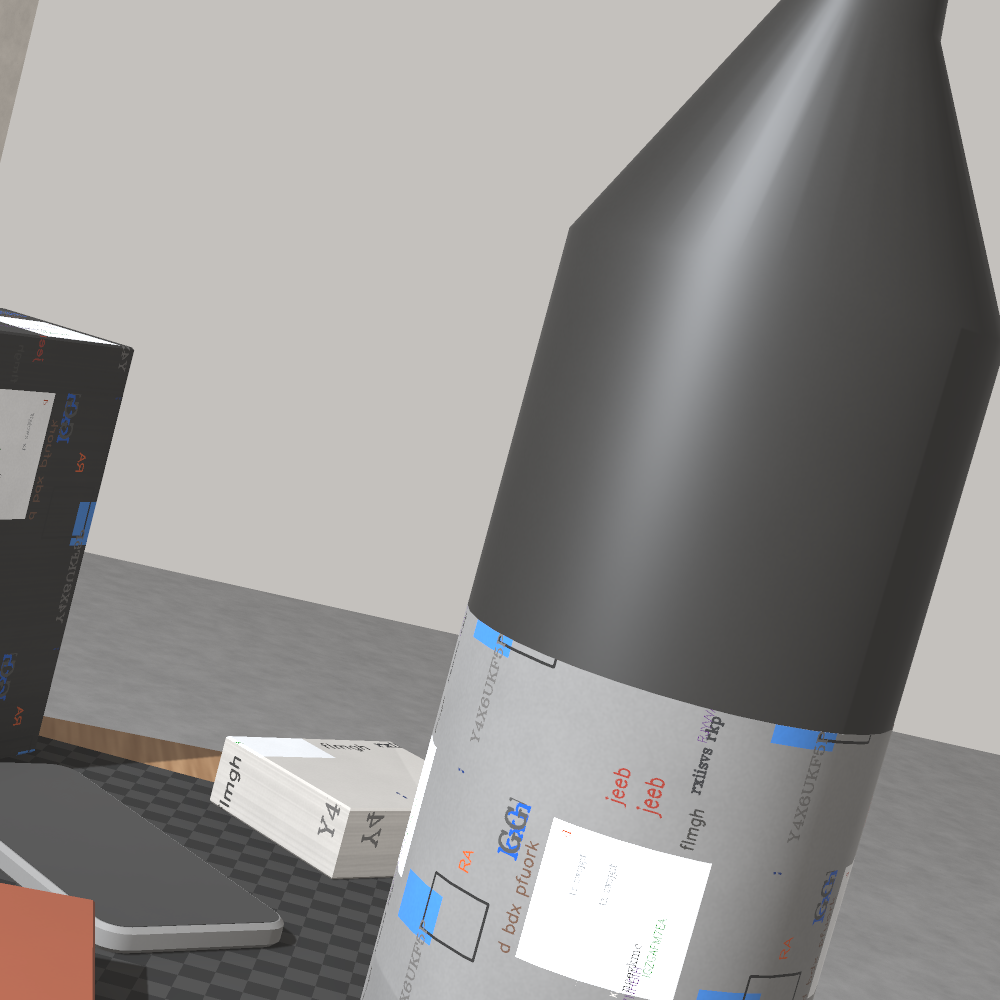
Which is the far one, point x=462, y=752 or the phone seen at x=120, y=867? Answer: the phone seen at x=120, y=867
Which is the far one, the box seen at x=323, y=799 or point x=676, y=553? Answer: the box seen at x=323, y=799
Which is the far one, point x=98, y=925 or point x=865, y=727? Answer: point x=98, y=925
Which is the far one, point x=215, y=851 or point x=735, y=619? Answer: point x=215, y=851
